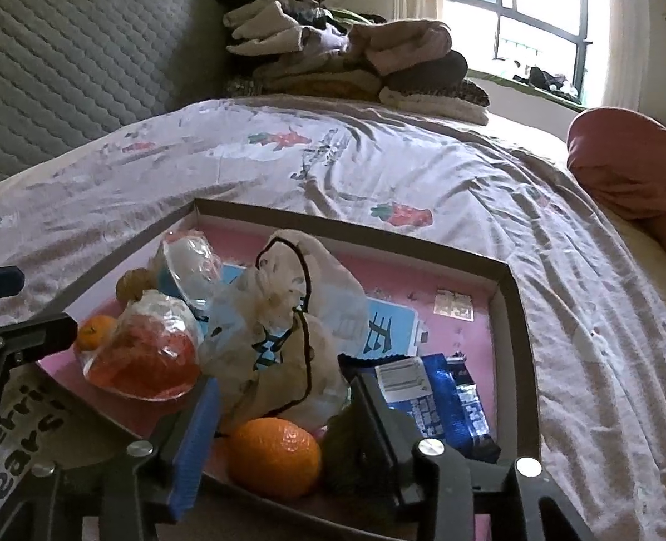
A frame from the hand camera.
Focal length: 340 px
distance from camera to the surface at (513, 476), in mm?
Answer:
about 64 mm
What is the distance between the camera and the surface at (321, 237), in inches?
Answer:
about 11.9 in
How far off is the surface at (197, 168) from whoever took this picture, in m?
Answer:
about 0.446 m
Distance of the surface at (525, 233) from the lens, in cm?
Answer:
about 37.6 cm
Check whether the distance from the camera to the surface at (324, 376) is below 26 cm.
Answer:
yep
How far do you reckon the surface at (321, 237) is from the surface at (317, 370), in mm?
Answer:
about 169 mm
